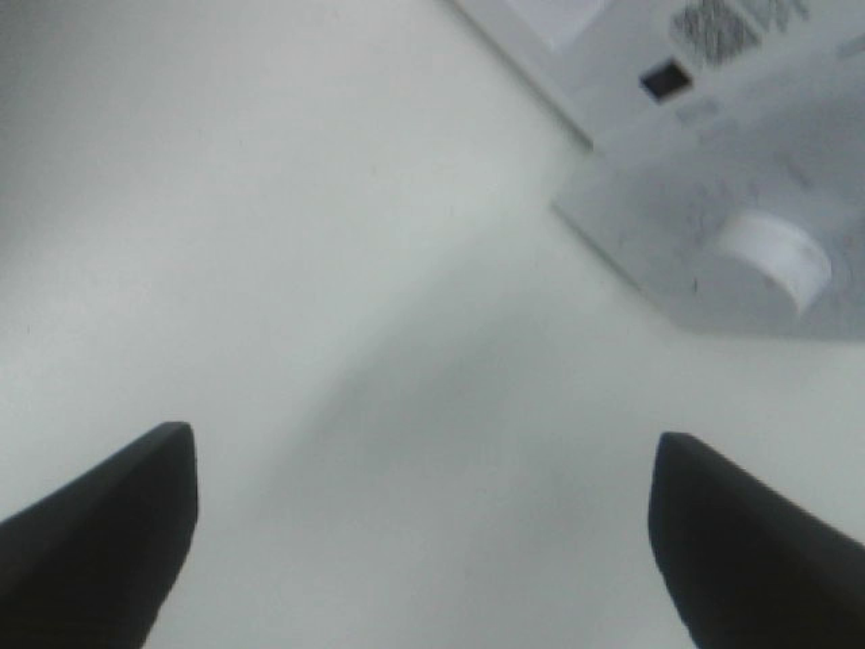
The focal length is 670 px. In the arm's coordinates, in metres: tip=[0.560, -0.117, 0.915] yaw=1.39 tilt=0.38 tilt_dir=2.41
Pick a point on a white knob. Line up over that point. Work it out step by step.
White knob: at (771, 264)
Where the gripper would land: (343, 358)
Gap right in the picture ≈ 0.113 m
Gap up in the picture ≈ 0.039 m
Picture right, in the arm's axes = (cos(yaw), sin(yaw)) = (cos(1.39), sin(1.39)) = (0.180, 0.984)
Picture up, in the arm's axes = (-sin(yaw), cos(yaw)) = (-0.984, 0.180)
Move = gap right × picture right + gap up × picture up = 0.113 × (0.180, 0.984) + 0.039 × (-0.984, 0.180) = (-0.018, 0.118) m
Target = tip + move = (0.560, -0.117) + (-0.018, 0.118) = (0.542, 0.001) m
Distance to move = √((-0.018)² + 0.118²) = 0.119 m
Lined up before moving (within 0.02 m)? 0.119 ≥ 0.02, so no
